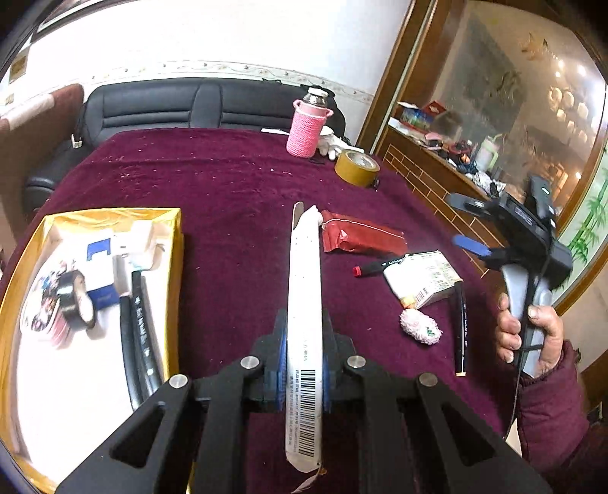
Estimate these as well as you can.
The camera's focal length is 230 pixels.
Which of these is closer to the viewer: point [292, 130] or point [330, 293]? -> Point [330, 293].
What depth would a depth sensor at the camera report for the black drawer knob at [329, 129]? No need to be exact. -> The camera can't see the black drawer knob from here.
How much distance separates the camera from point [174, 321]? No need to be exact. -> About 0.18 m.
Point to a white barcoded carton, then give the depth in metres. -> [304, 304], 0.10 m
